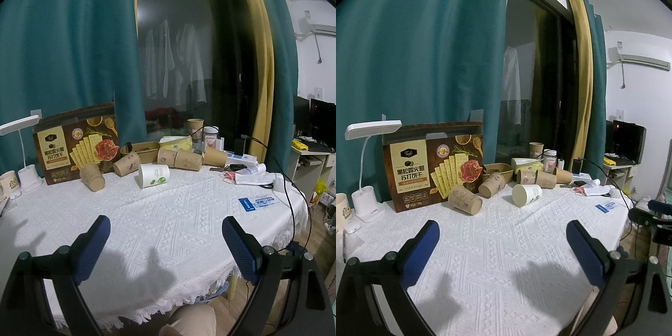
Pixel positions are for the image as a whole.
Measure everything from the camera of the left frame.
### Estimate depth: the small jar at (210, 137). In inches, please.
26.0 inches

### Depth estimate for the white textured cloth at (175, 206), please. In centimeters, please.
38.5 centimeters

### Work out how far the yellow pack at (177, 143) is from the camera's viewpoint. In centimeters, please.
59.9 centimeters

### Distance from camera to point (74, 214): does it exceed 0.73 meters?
no

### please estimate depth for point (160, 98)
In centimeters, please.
105.8 centimeters

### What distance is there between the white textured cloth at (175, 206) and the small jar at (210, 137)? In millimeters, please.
396 millimeters

